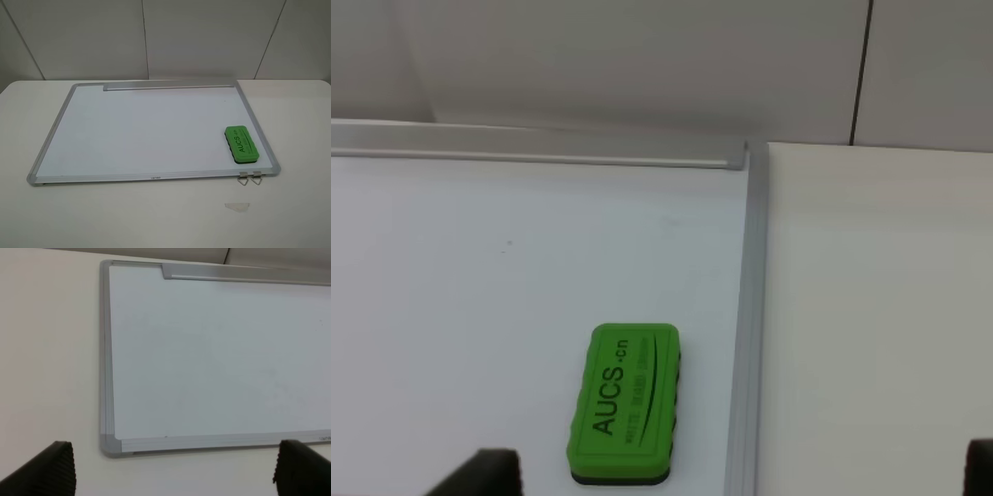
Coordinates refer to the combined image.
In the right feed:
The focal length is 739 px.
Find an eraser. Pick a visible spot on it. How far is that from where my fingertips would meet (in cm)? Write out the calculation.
Where the fingertips would meet: at (739, 476), depth ~ 12.0 cm
Eraser: at (625, 403), depth ~ 44.3 cm
Forward = object depth - fingertip depth = 44.3 - 12.0 = 32.3 cm
Right of the fingertips ~ -6.1 cm
Down from the fingertips ~ 3.6 cm
Straight-line distance = sqrt(forward**2 + right**2 + down**2) = sqrt(32.3**2 + (-6.1)**2 + 3.6**2) = 33.1 cm
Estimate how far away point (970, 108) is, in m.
0.637
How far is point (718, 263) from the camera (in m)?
0.549
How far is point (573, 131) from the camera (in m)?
0.665
